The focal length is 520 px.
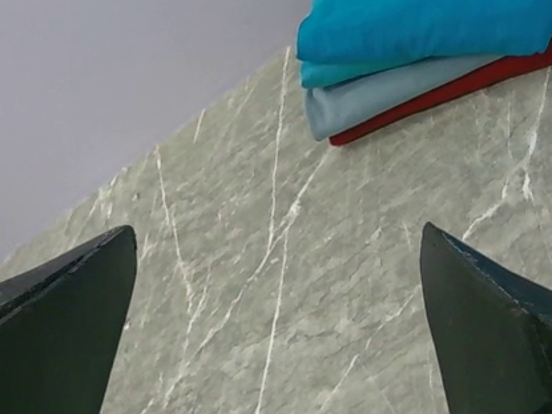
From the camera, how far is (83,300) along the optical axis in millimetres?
116

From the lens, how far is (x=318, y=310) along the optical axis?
42.9cm

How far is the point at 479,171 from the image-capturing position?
39.9 cm

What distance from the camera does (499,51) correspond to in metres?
0.38

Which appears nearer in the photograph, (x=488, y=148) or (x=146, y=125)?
(x=488, y=148)

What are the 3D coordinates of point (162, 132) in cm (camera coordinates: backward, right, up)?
(-76.0, -16.4, 10.9)

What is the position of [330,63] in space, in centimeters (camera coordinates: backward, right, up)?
(-43.2, 4.6, 12.1)

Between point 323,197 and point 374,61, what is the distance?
5.33 inches

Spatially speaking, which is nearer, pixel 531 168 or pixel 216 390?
pixel 531 168

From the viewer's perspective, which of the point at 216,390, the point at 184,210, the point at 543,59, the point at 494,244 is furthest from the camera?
the point at 184,210

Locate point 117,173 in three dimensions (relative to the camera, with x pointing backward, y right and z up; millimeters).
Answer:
(-796, -239, 51)

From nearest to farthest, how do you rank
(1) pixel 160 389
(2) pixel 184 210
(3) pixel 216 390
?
(3) pixel 216 390
(1) pixel 160 389
(2) pixel 184 210

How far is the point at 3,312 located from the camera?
0.09 meters

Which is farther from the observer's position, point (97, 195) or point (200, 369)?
point (97, 195)

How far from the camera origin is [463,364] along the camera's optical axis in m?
0.11

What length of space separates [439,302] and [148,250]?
0.54 m

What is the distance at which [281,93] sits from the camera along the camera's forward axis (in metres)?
0.63

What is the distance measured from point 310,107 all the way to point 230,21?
235mm

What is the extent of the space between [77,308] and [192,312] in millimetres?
423

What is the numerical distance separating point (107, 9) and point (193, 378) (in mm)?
437

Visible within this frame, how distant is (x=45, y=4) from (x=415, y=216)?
498 mm

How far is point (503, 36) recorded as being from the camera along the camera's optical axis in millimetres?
369

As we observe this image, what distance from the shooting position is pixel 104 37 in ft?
2.13
